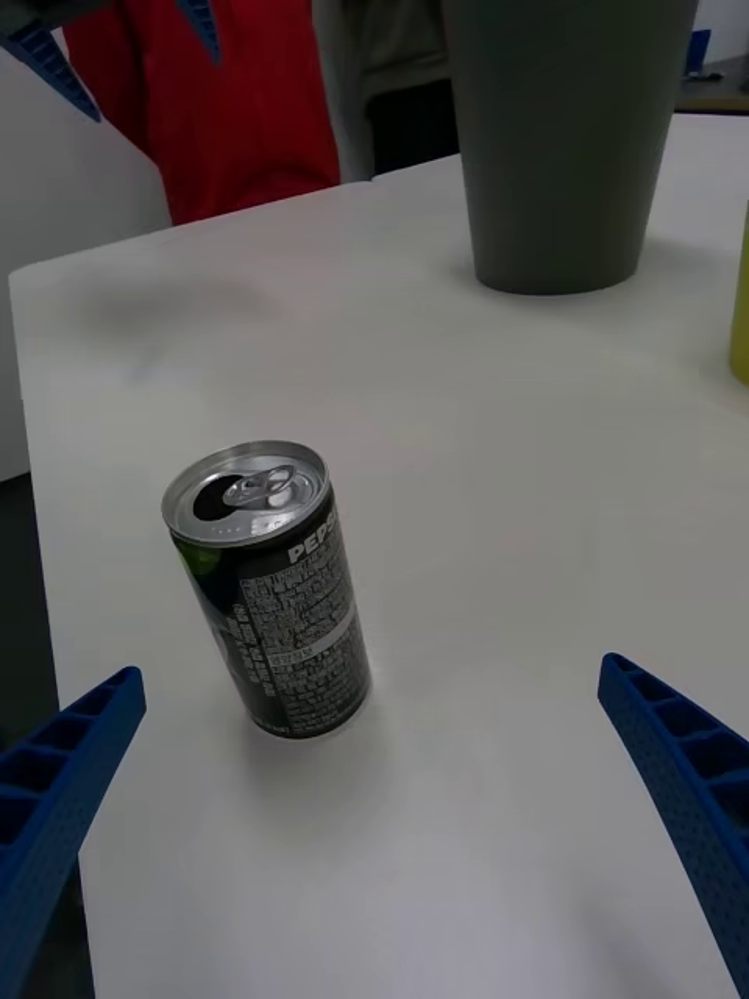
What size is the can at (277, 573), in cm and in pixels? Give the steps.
True size ~ 10.9 cm
Endpoints: (227, 448), (338, 725)
Size in pixels = sqrt((338 - 227)**2 + (725 - 448)**2) = 298 px
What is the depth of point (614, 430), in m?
0.37
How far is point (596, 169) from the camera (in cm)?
47.8
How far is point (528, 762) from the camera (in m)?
0.21
